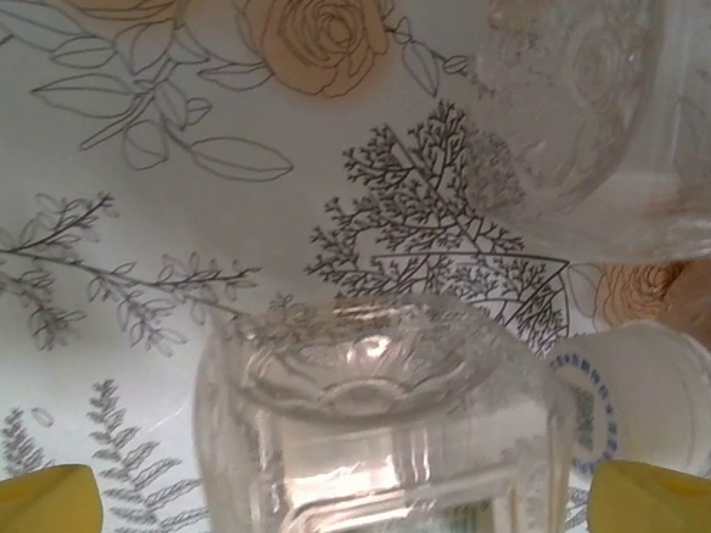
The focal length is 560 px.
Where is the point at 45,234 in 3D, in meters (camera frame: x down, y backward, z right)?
(-0.006, -0.109, -0.062)

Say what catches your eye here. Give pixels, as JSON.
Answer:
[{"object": "clear square-sided bottle", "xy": [372, 484]}]

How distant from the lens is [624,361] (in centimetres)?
10.2

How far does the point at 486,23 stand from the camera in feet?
0.392

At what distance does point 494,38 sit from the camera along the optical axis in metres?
0.118

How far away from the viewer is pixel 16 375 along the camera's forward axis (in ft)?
0.373

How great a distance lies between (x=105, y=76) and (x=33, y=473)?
0.071 metres

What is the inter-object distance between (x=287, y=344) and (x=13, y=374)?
2.29 inches

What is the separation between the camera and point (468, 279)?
5.26 inches

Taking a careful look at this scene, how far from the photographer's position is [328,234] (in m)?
0.123

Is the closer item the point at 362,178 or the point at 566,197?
the point at 566,197

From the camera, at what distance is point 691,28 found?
0.126 meters

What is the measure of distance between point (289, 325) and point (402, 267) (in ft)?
0.095

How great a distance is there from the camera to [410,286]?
13.0cm

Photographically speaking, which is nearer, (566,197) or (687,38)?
(566,197)

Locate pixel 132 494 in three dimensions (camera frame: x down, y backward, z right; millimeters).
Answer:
(53, -126, -52)

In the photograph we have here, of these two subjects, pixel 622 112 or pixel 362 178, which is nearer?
pixel 622 112

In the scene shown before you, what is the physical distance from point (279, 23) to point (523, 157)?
54 mm
